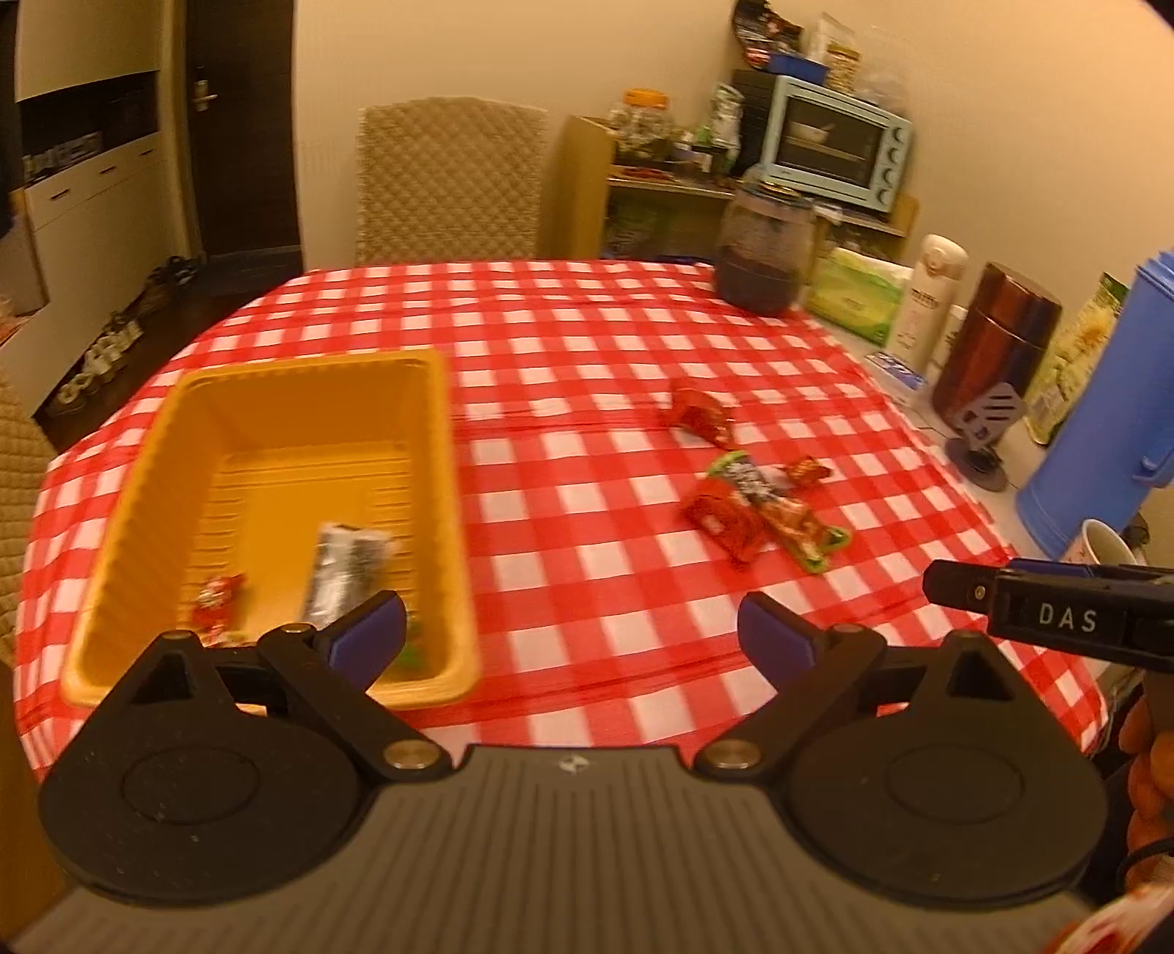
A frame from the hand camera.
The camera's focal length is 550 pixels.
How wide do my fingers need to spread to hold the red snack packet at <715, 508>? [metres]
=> The physical width of the red snack packet at <715, 508> comes out to 0.03 metres.
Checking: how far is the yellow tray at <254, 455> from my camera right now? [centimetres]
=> Relative to the camera, the yellow tray at <254, 455> sits at a depth of 37 centimetres.
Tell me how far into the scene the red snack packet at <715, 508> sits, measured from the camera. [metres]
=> The range from the camera to the red snack packet at <715, 508> is 0.36 metres.
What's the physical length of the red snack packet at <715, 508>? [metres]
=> At its longest, the red snack packet at <715, 508> measures roughly 0.06 metres.
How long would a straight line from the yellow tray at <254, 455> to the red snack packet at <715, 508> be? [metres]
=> Going straight from the yellow tray at <254, 455> to the red snack packet at <715, 508> covers 0.34 metres.
